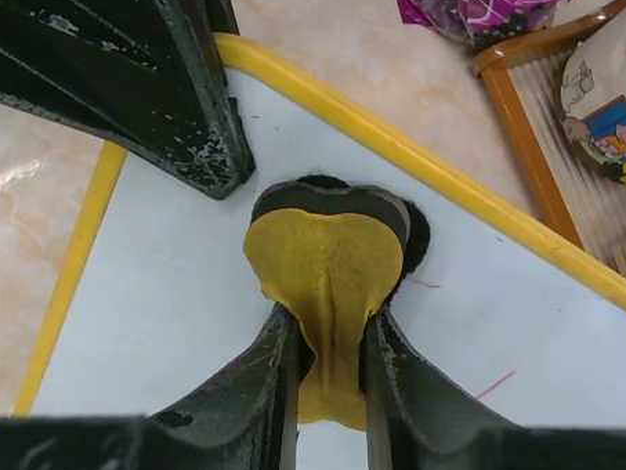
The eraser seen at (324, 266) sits 12.1cm from the camera.
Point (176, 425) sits 7.0cm from the camera.
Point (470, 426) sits 7.0cm from the camera.
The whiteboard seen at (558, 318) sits 13.9cm from the camera.
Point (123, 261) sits 15.8cm from the camera.
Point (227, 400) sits 8.3cm from the camera.
